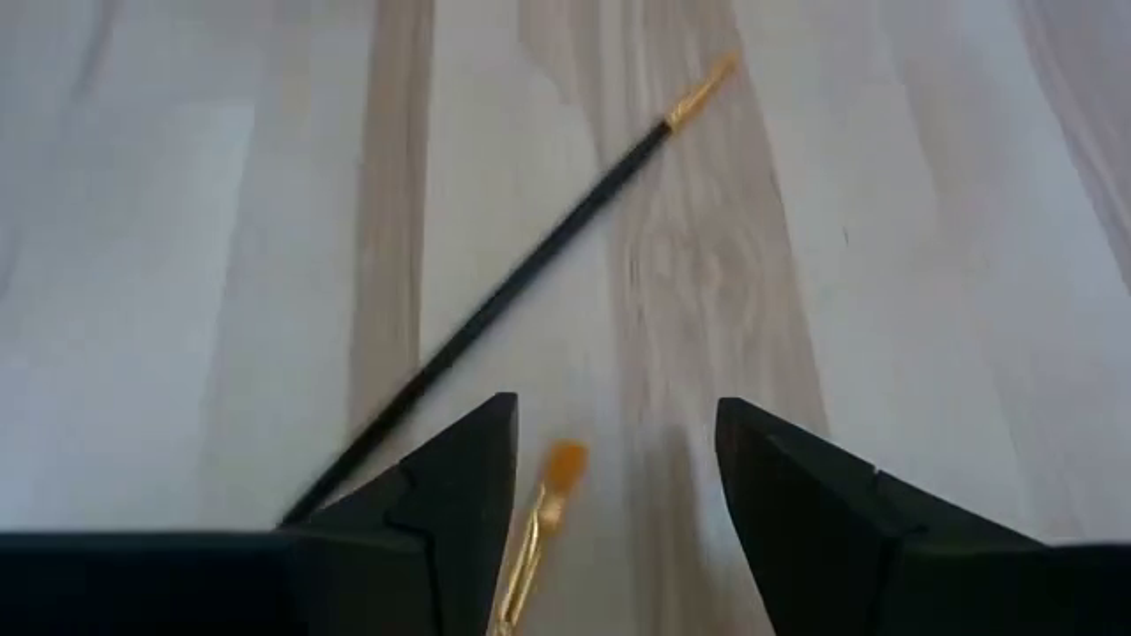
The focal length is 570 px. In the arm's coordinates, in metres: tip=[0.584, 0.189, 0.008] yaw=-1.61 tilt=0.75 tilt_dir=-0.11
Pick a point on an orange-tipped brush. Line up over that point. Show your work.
Orange-tipped brush: pixel (539, 532)
Spot straight below the gripper: (611, 432)
Gap right in the image ≈ -0.014 m
Gap up in the image ≈ -0.021 m
Image right, in the arm's axes = (cos(yaw), sin(yaw)) = (cos(-1.61), sin(-1.61)) = (-0.039, -0.999)
Image up, in the arm's axes = (-sin(yaw), cos(yaw)) = (0.999, -0.039)
Move = gap right × image right + gap up × image up = -0.014 × (-0.039, -0.999) + (-0.021) × (0.999, -0.039) = (-0.020, 0.015) m
Target = tip + move = (0.584, 0.189) + (-0.020, 0.015) = (0.564, 0.204) m
Length of the move = √((-0.020)² + 0.015²) = 0.025 m
Lined up before the move (within 0.02 m)? 0.025 ≥ 0.02, so no
